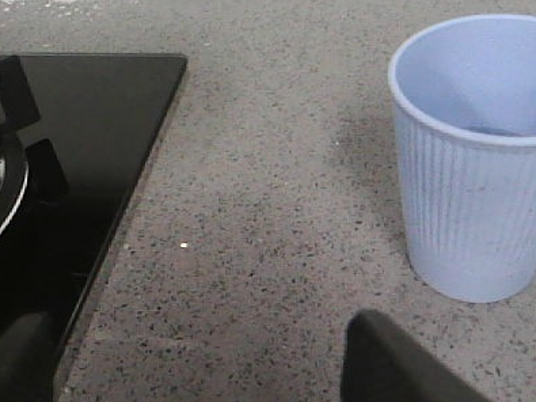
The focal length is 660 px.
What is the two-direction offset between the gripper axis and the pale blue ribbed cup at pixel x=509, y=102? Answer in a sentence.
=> To face the pale blue ribbed cup head-on, the hand should translate 13.2 centimeters to the right and 0.1 centimeters up.
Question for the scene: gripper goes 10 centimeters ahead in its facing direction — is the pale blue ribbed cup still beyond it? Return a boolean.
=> true
